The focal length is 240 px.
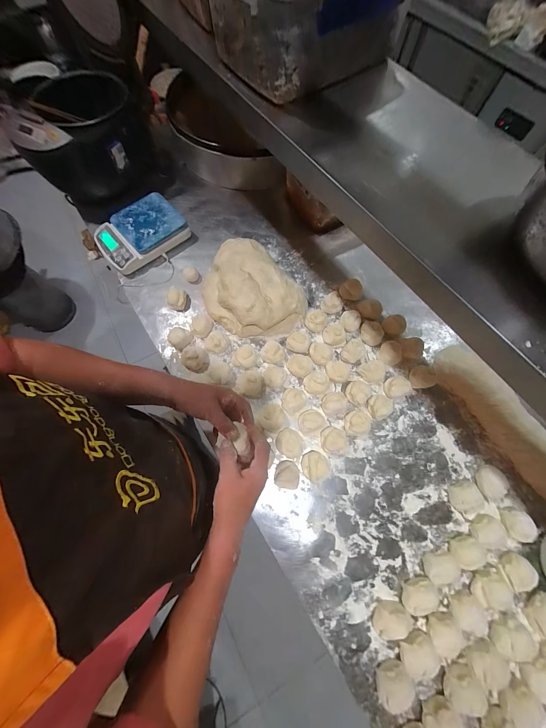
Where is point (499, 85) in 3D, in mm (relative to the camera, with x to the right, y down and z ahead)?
(831, -1022, 895)

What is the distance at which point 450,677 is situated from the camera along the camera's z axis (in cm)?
39.4

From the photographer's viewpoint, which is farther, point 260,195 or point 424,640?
point 260,195

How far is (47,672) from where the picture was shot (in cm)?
13.2

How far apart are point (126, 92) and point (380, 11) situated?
581mm

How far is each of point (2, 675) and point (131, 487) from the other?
12.9 centimetres

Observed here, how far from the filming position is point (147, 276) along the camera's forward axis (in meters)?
0.632

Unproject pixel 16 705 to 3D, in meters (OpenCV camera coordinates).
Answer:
(-0.124, 0.166, 0.118)

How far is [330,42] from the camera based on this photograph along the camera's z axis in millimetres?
342

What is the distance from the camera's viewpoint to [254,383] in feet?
1.735

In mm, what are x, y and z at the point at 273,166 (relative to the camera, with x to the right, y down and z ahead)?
(1, -531, 656)

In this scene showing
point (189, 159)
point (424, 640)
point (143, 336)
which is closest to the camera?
point (424, 640)

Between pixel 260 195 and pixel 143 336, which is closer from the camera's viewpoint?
pixel 260 195

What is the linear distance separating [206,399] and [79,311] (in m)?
1.439

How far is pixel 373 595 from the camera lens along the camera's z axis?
439 millimetres

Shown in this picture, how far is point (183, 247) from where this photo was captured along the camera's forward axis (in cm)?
66.5

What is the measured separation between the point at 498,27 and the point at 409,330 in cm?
104.9

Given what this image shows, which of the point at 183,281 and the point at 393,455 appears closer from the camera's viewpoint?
the point at 393,455

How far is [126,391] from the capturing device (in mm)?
347

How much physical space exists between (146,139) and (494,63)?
3.858ft

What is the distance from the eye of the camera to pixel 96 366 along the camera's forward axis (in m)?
0.343

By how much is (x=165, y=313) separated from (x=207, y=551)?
50.8cm

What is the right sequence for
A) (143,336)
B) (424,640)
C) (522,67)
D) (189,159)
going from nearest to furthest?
(424,640)
(189,159)
(522,67)
(143,336)
